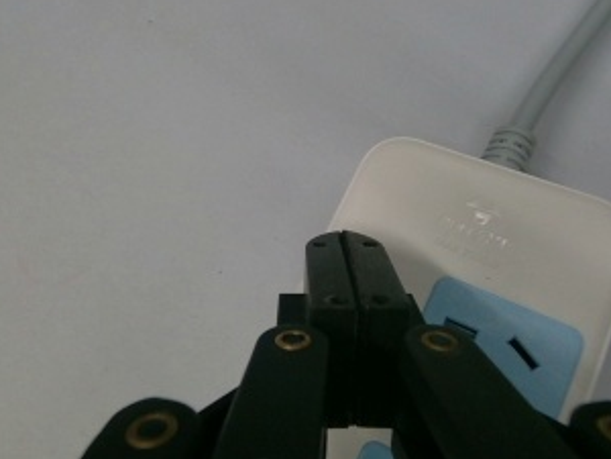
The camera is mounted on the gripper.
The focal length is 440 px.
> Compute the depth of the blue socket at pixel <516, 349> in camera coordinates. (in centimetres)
Approximately 9.8 cm.
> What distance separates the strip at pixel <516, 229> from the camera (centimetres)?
It's about 10.7 cm away.
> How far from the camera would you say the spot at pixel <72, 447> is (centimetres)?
Approximately 14.1 cm.
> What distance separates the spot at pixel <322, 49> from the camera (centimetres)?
Looks like 16.9 cm.
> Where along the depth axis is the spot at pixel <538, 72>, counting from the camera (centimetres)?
It's roughly 14.8 cm from the lens.
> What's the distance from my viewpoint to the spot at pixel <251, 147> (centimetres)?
I'd estimate 16.2 cm.
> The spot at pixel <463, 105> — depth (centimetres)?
Roughly 15.0 cm.
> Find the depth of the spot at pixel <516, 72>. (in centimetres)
15.0 cm or so.
